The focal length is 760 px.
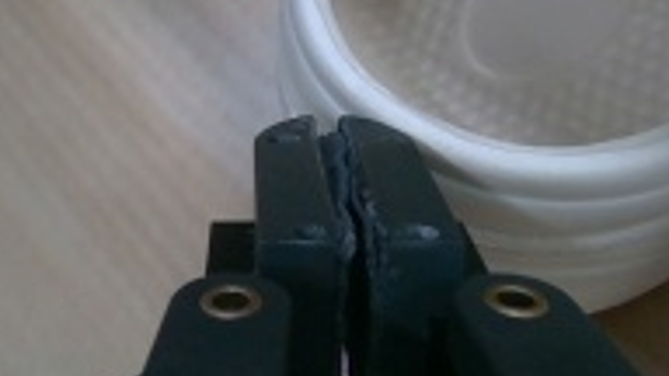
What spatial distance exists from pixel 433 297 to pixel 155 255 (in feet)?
0.33

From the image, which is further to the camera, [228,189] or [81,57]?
[81,57]

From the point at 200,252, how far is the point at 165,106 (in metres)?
0.04

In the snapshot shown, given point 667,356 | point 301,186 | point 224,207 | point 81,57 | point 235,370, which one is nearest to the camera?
point 235,370

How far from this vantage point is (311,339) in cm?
8.1

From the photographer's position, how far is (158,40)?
0.19 meters

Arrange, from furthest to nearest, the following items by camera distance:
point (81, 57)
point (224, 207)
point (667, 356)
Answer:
point (81, 57) → point (224, 207) → point (667, 356)

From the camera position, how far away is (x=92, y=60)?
190 mm

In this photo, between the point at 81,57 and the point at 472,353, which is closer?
the point at 472,353

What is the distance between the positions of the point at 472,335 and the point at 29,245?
12.9 centimetres

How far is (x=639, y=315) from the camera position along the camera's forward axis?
0.15 metres

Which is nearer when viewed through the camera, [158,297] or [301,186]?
[301,186]

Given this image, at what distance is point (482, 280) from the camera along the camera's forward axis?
7.7cm

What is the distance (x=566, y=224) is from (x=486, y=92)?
0.128 feet

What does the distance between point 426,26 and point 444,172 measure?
5.2 cm

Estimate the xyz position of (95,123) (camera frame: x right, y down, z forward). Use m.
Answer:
(-0.059, -0.016, 0.181)

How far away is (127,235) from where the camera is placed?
0.551 ft

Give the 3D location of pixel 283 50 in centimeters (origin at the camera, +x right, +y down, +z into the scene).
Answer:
(-0.9, -2.5, 13.5)

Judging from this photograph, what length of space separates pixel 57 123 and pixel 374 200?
0.403 feet

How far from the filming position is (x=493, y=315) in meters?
0.07

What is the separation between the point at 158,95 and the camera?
18.3cm

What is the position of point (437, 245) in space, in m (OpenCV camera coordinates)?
(0.010, 0.006, 0.079)

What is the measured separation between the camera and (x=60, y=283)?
0.540 ft
